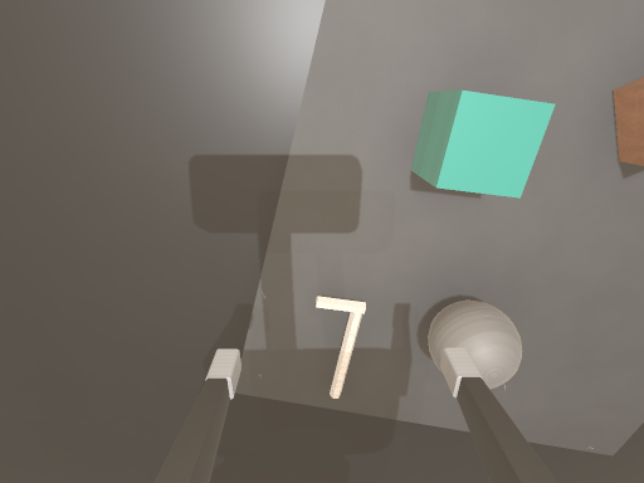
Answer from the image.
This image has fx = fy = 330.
Check whether the ball seen at column 479, row 338 lies at a greater depth than the cube seen at column 479, row 141. (Y/N)
Y
Given the spot at column 444, row 44 and the hex key seen at column 349, row 337, return the one farther from the camera.
The hex key seen at column 349, row 337 sits farther back.
How far away from the viewer does the spot at column 203, row 167 sit?
The camera is 0.187 m from the spot at column 203, row 167.
